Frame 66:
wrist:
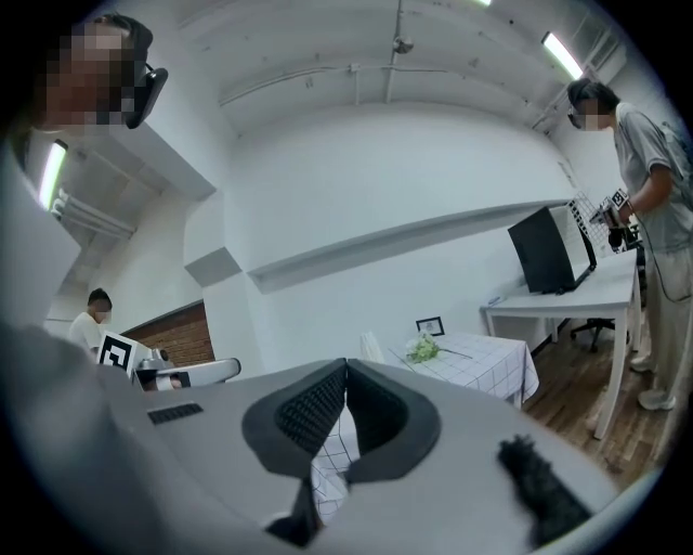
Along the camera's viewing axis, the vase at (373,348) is fifty-three centimetres out.
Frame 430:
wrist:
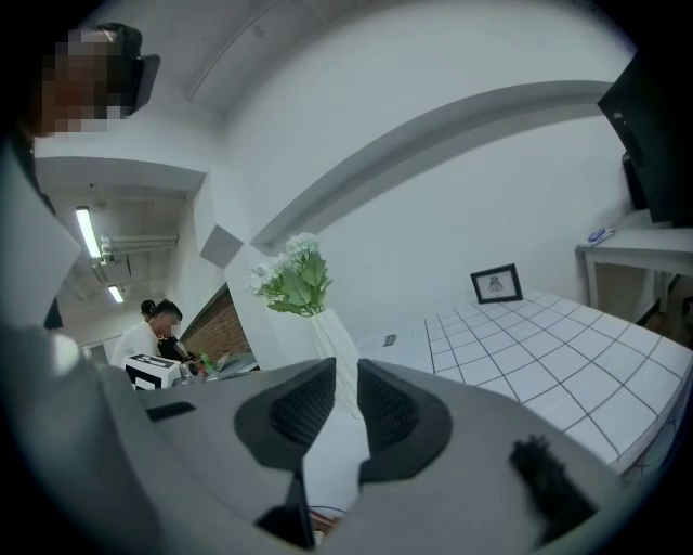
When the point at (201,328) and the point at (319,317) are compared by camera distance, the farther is the point at (201,328).
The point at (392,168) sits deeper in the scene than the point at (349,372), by forty centimetres.
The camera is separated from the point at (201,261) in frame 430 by one hundred thirty-four centimetres.
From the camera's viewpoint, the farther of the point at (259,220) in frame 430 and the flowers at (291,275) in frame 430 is the point at (259,220) in frame 430.
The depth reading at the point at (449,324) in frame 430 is forty-six centimetres.
